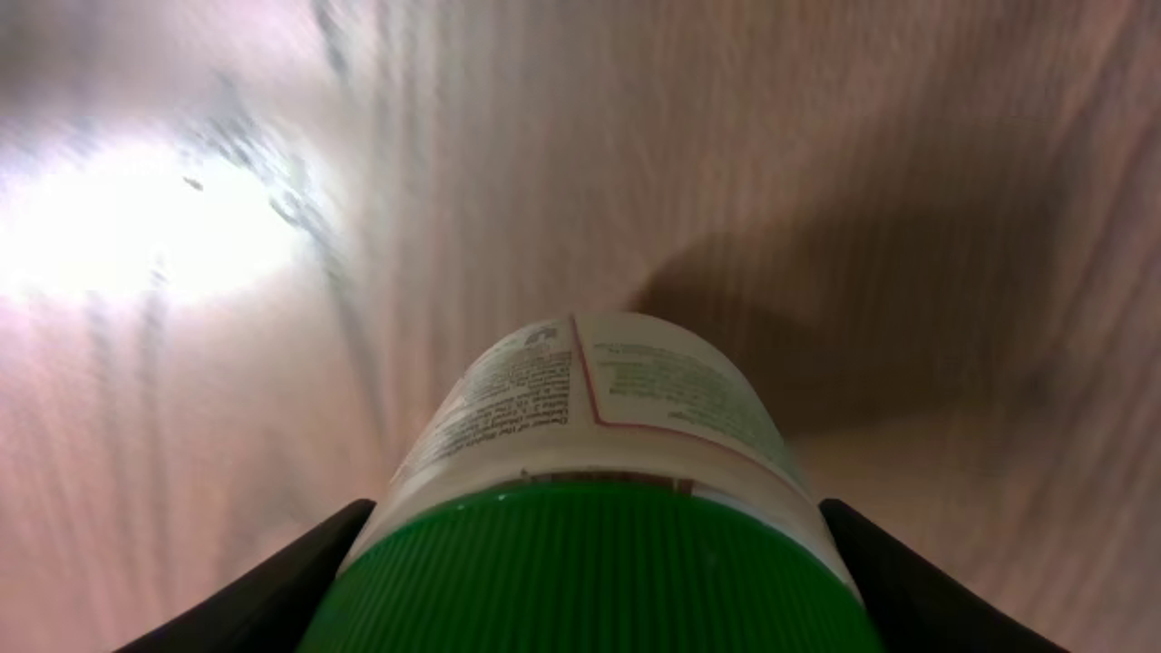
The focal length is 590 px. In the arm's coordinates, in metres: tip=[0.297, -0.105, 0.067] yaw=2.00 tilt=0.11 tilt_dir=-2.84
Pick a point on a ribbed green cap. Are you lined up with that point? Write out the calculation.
Ribbed green cap: at (541, 565)
Spot straight below the gripper: (578, 353)
Offset right in the picture ≈ -0.004 m
Offset up in the picture ≈ 0.024 m (measured parallel to the ground, though from here the point appears below the landing spot)
Picture right, in the arm's axes = (cos(yaw), sin(yaw)) = (cos(2.00), sin(2.00)) = (-0.416, 0.909)
Picture up, in the arm's axes = (-sin(yaw), cos(yaw)) = (-0.909, -0.416)
Move = offset right * picture right + offset up * picture up = -0.004 * (-0.416, 0.909) + 0.024 * (-0.909, -0.416) = (-0.020, -0.014) m
New position = tip + move = (0.297, -0.105) + (-0.020, -0.014) = (0.277, -0.119) m
Distance to move = sqrt((-0.020)^2 + (-0.014)^2) = 0.024 m
Lined up (within 0.02 m)? 0.024 >= 0.02, so no
